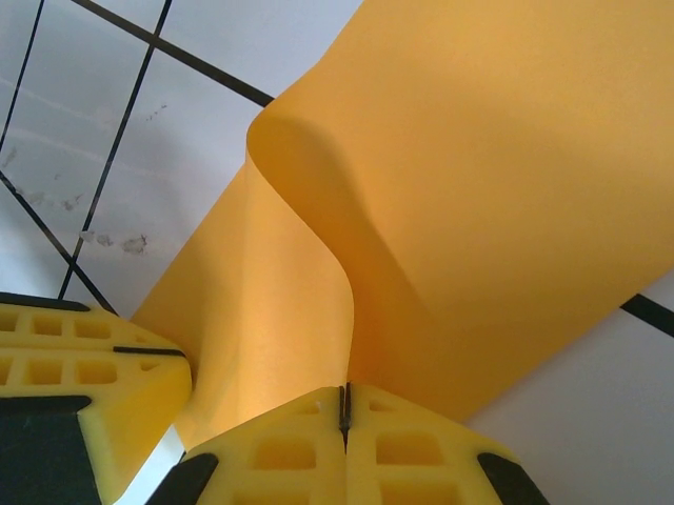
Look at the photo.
Depth estimate for point (609, 401), please. (in mm) Leave out the unit.
=> 79
Camera-to-point (497, 364) range (mm)? Leave out the unit.
=> 90
Compute the depth of point (373, 44) in camera coordinates. (in mm) Leave out the unit.
=> 108
So how far away from us is point (411, 18) in this picture (mm)? Leave out the unit.
=> 103
Estimate depth: point (172, 405). (in mm) Leave out the unit.
=> 127
If you measured straight from point (577, 323) to point (609, 401) with a ruler, what would you get (mm)? Leave out the unit.
=> 15
